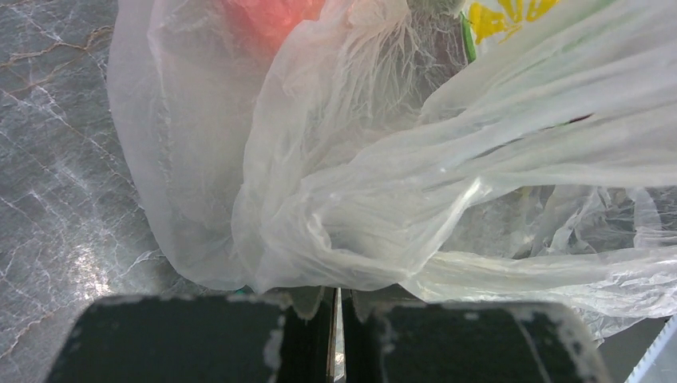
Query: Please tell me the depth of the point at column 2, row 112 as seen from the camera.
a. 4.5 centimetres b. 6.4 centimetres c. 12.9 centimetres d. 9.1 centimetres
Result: c
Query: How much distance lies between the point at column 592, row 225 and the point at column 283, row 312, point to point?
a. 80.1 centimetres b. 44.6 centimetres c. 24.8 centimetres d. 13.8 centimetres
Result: c
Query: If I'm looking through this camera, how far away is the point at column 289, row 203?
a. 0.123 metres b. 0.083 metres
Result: a
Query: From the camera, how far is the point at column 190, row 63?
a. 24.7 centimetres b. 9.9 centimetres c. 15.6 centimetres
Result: c
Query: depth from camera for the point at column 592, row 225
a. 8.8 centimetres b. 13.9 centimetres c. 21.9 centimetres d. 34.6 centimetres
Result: c
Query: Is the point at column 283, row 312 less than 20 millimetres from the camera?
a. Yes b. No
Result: b
